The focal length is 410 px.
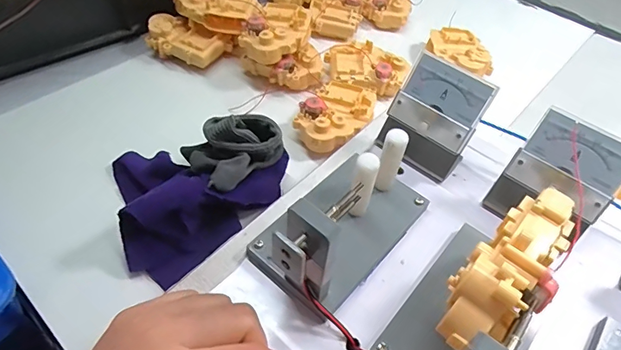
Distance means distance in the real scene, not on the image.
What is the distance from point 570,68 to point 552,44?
0.257 ft

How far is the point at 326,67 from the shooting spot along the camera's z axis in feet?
1.667

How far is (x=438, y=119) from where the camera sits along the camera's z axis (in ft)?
1.020

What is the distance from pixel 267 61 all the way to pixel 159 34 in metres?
0.146

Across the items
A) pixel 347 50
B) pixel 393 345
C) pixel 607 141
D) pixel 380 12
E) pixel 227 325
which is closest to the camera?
pixel 227 325

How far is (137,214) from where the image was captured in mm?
315

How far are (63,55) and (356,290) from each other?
439 mm

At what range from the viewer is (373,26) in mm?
601

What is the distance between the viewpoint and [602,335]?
24.8cm

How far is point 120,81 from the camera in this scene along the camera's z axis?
0.518 m

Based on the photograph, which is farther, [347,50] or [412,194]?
[347,50]

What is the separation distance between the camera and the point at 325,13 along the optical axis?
1.852ft

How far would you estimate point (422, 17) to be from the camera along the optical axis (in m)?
0.606

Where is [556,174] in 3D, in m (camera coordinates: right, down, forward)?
(0.166, -0.001, 0.279)

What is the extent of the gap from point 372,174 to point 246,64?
29.3cm

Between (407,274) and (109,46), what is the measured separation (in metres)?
0.452

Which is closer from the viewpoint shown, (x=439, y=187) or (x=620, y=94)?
(x=439, y=187)

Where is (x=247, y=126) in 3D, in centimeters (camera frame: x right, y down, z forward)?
(-5.5, -4.2, 35.8)

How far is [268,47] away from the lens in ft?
1.491

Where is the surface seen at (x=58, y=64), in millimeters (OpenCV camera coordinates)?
(-295, -129, 483)

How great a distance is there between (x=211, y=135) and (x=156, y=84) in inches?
10.42

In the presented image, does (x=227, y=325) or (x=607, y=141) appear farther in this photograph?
(x=607, y=141)

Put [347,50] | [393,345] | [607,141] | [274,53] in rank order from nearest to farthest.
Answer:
[393,345], [607,141], [274,53], [347,50]
